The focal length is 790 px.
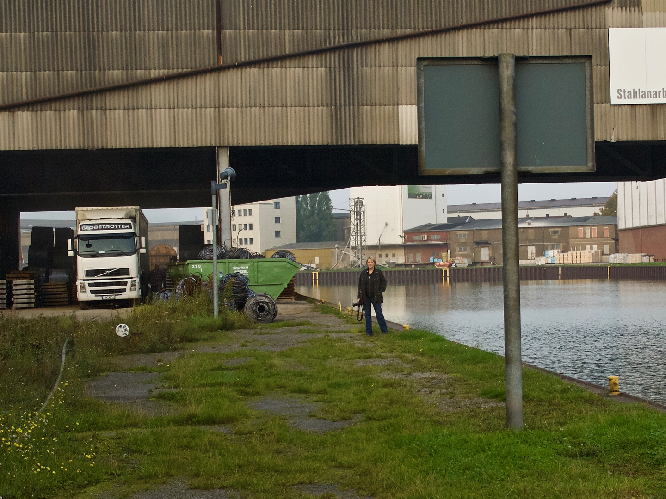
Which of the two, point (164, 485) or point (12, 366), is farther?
point (12, 366)

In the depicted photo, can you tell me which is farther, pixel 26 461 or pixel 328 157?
pixel 328 157

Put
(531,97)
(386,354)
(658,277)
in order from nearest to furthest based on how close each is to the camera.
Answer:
1. (531,97)
2. (386,354)
3. (658,277)

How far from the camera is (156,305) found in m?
19.7

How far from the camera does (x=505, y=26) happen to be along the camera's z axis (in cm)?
2573

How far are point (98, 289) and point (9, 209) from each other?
15230 millimetres

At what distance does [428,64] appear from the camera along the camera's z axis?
259 inches

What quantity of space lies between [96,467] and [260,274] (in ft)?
64.2

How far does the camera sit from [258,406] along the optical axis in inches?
347

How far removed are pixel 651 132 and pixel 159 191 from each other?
21.8 meters

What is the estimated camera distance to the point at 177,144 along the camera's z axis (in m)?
26.3

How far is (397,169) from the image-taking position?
3292 centimetres

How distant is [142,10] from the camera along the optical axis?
26.2 metres

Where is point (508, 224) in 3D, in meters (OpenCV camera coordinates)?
(1.47, -0.21, 6.54)

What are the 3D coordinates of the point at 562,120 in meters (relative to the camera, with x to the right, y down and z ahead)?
(1.95, -1.10, 6.63)

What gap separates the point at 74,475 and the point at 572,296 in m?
44.6

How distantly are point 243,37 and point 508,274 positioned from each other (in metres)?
21.5

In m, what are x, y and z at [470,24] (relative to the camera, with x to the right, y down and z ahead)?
(4.50, -7.38, 25.68)

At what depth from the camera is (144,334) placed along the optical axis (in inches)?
597

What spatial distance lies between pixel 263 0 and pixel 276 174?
1018 cm

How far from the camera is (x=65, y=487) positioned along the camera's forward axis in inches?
218

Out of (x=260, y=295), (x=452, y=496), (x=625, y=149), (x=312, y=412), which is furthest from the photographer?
(x=625, y=149)
